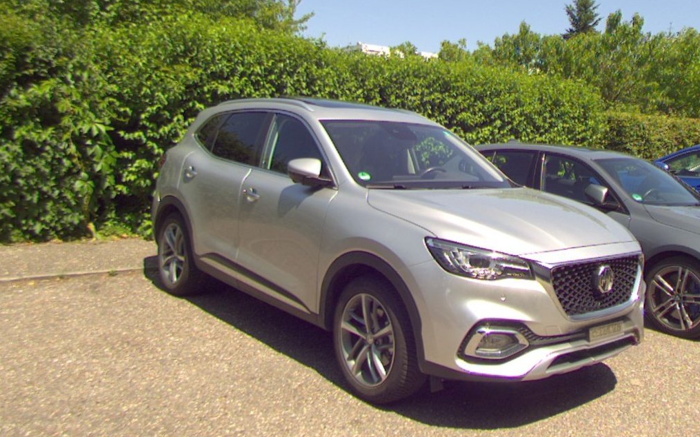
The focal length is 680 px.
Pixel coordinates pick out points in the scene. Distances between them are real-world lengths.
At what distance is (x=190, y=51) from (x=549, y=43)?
40.4 feet

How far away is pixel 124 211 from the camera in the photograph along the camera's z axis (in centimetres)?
865

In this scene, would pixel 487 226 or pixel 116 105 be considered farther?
pixel 116 105

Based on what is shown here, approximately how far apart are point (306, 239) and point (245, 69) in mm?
4619

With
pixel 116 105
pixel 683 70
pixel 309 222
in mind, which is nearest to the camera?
pixel 309 222

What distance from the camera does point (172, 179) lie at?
6030 mm

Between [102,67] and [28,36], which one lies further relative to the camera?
[102,67]

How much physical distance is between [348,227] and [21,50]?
5.16 meters

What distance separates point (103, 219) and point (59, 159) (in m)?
1.16

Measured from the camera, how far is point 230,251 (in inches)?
204

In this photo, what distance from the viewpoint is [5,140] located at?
24.1ft

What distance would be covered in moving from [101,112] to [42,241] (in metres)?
1.47

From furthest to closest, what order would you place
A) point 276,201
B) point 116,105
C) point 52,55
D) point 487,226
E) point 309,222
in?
point 116,105 → point 52,55 → point 276,201 → point 309,222 → point 487,226

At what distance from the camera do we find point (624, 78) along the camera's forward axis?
51.6ft

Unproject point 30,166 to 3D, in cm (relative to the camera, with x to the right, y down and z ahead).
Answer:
(-325, -53, 739)

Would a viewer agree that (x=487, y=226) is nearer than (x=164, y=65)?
Yes

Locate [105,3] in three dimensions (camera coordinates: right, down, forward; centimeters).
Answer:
(-334, -287, 965)

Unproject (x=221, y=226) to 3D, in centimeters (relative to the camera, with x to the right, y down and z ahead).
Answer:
(-95, 5, 533)

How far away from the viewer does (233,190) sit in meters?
5.21

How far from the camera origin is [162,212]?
6293 mm

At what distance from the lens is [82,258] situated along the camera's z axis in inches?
275

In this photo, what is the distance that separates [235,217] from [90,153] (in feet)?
11.7

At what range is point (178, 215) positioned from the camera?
5989 millimetres
